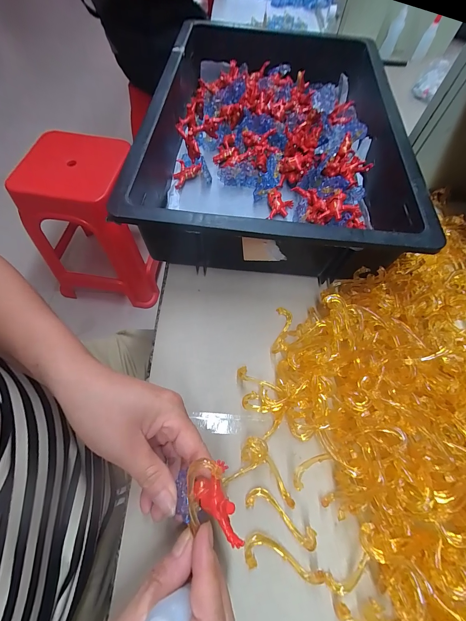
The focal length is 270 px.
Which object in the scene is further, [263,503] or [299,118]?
[299,118]

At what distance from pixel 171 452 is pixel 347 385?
0.547 ft

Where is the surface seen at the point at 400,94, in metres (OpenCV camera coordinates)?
(0.346, -0.445, 0.560)

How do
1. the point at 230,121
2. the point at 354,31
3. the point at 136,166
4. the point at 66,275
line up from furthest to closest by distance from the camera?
1. the point at 66,275
2. the point at 354,31
3. the point at 230,121
4. the point at 136,166

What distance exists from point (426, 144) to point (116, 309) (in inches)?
43.21

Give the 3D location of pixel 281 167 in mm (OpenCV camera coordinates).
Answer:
(66, -195, 372)

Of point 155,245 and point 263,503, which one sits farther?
point 155,245

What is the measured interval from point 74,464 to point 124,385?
118 mm

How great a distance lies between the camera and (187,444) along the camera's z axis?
20.2 cm

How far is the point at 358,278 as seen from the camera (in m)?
0.308

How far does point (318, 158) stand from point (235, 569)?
462mm

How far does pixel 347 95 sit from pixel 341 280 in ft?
1.311

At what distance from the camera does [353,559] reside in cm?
21.4

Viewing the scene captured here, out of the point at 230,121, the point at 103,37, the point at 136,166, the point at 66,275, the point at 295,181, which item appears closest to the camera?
the point at 136,166

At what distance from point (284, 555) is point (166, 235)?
286 mm

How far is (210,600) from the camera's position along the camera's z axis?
0.154 m

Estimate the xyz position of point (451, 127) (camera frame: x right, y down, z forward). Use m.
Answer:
(0.260, -0.218, 0.324)

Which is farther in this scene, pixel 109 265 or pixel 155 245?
pixel 109 265

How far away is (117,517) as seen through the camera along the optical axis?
27.4cm

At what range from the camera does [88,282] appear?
3.390 ft

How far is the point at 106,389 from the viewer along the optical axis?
0.649 ft

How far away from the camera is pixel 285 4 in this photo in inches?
29.20

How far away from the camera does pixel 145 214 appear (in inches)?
9.42
